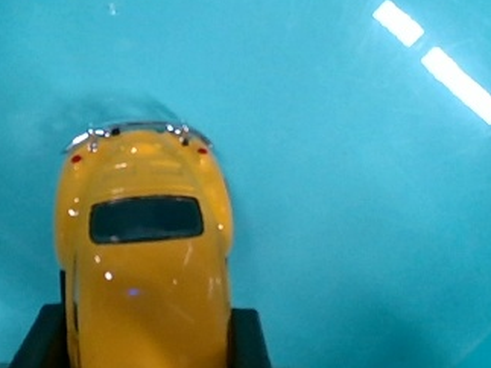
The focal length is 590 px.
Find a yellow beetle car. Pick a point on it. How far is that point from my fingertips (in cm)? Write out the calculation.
Where the fingertips would meet: pixel (153, 341), depth ≈ 16.4 cm
Yellow beetle car: pixel (143, 219), depth ≈ 13.9 cm
Forward = object depth - fingertip depth = 13.9 - 16.4 = -2.5 cm
Right of the fingertips ≈ -0.1 cm
Down from the fingertips ≈ -3.8 cm
Total distance = √(forward² + right² + down²) = √((-2.5)² + (-0.1)² + (-3.8)²) = 4.5 cm
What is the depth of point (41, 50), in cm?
16.3
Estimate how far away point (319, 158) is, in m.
0.177
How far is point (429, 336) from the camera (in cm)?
19.6
